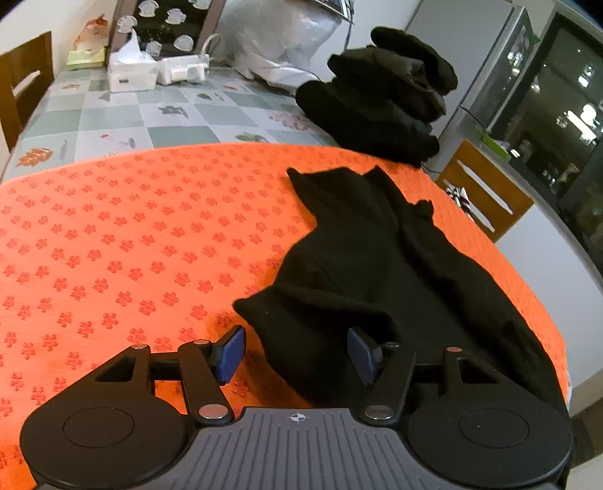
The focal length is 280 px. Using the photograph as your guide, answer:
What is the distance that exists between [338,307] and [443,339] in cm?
14.1

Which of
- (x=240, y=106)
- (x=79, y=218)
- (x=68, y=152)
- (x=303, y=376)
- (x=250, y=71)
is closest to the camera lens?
(x=303, y=376)

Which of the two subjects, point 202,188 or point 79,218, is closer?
point 79,218

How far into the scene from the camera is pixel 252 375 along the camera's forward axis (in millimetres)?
162

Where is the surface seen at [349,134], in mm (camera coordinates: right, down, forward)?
(99, -245, 492)

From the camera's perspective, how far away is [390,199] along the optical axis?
0.370 meters

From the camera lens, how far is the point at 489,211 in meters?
0.978

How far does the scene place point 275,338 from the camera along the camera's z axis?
0.149 m

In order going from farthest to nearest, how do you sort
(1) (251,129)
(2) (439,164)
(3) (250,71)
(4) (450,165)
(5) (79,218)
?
(2) (439,164), (4) (450,165), (3) (250,71), (1) (251,129), (5) (79,218)

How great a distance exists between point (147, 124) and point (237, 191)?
0.652 feet

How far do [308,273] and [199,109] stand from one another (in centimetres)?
38.9

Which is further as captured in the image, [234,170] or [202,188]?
[234,170]

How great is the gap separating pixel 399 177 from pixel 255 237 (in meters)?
0.387

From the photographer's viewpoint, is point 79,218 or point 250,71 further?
point 250,71

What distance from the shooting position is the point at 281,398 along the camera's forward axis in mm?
159

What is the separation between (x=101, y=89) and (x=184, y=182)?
37.2 cm

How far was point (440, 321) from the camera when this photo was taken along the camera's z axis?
247mm

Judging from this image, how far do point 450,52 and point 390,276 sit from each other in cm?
142.6

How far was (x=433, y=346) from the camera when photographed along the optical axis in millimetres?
215

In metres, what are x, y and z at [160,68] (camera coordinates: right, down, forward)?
(-0.283, -0.404, 0.430)

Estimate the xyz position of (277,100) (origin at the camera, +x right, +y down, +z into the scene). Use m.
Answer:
(-0.048, -0.395, 0.605)

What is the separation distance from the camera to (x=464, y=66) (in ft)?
3.051

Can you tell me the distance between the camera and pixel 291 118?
0.535 m
